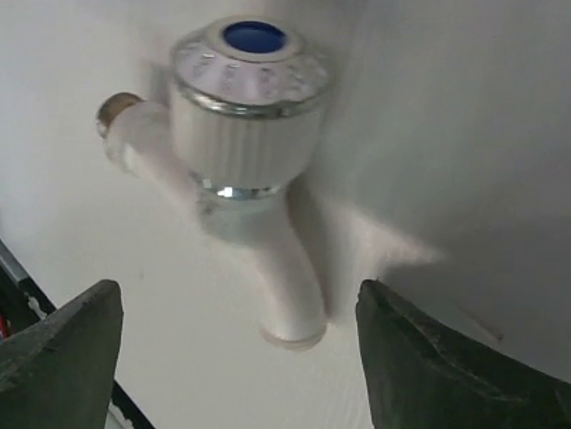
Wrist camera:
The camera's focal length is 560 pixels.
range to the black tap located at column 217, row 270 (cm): no black tap visible
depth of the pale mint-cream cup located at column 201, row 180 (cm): not visible
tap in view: yep
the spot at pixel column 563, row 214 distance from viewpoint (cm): 11
